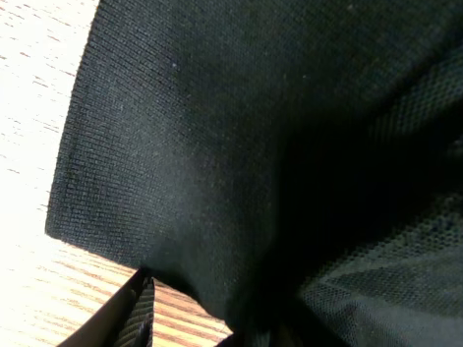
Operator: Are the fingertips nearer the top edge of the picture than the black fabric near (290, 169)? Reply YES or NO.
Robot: NO
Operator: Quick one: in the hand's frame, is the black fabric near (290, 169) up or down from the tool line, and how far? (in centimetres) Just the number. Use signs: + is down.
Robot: -3.4
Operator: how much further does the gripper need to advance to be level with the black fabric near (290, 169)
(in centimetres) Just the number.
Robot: 0.7
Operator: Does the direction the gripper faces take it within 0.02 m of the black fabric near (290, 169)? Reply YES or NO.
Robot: NO
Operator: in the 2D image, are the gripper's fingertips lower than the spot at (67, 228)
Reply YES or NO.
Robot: YES
